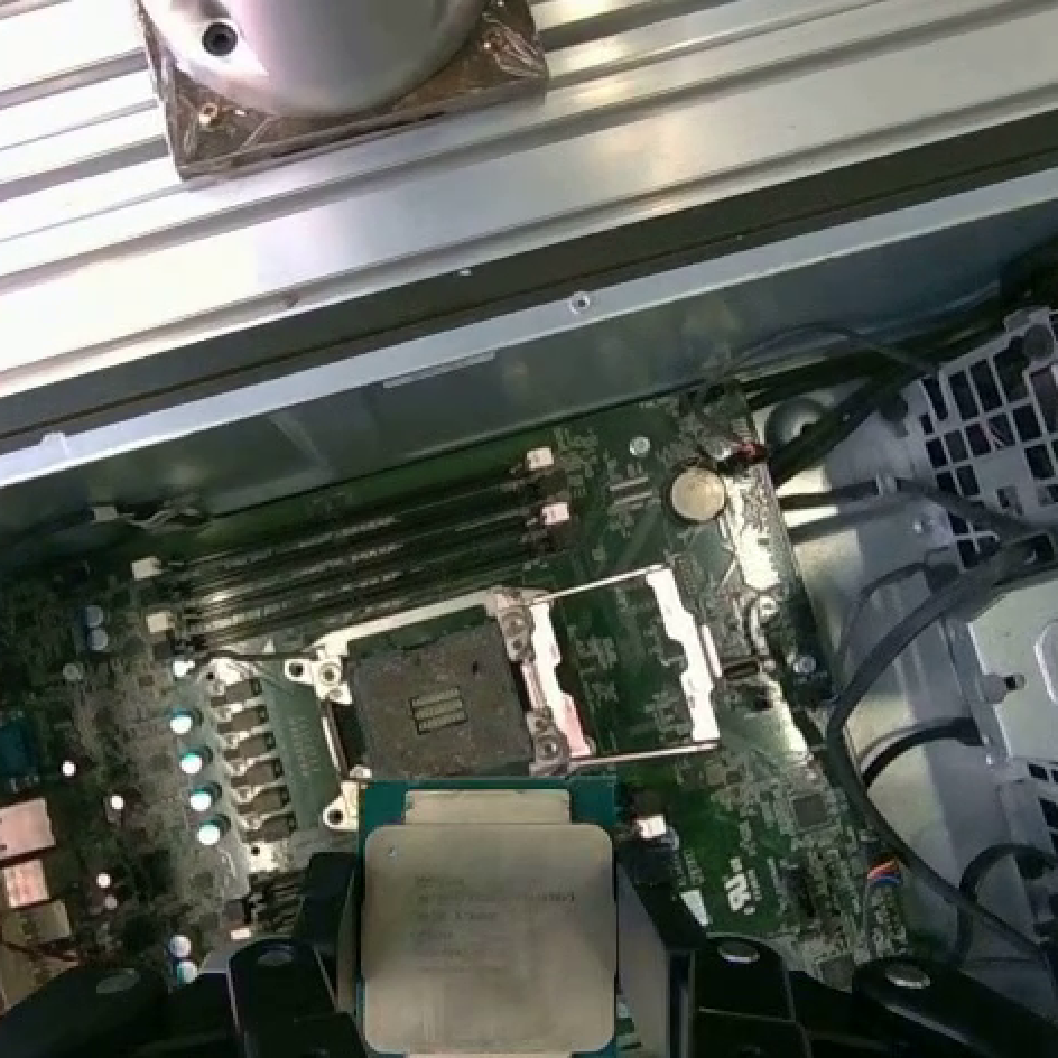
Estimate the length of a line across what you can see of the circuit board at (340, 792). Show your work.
Real span ≈ 28.8 cm
Opposite edges: (45, 866), (826, 672)
Span in the image = √((826 - 45)² + (866 - 672)²) = 805 px
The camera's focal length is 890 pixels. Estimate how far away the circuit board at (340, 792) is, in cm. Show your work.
Depth = focal length · real span / span in the image = 890 · 28.8 / 805 = 31.8 cm
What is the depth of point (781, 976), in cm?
10.7
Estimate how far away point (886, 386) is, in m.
0.336
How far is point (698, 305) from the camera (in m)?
0.199
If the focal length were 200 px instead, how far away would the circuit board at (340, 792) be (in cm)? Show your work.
Depth = focal length · real span / span in the image = 200 · 28.8 / 805 = 7.2 cm
